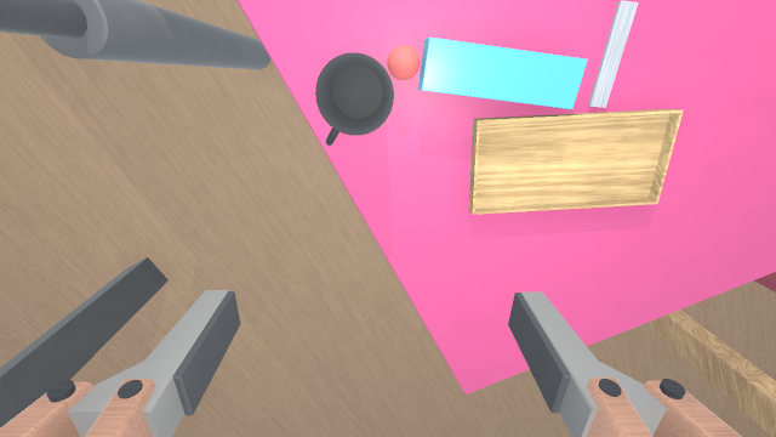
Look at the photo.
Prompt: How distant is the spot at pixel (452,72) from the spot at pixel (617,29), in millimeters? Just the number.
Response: 239

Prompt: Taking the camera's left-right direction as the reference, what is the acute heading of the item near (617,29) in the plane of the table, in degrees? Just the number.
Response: 85

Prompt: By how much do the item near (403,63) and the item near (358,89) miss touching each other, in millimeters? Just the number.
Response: 11

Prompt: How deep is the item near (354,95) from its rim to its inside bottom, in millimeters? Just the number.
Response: 94

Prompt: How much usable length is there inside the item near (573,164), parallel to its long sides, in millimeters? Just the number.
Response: 291

